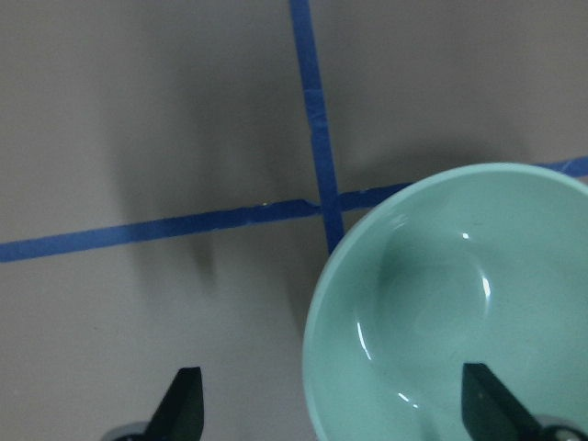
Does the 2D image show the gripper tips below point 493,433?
nope
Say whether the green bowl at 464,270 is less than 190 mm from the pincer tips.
yep
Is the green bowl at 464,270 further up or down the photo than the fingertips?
up
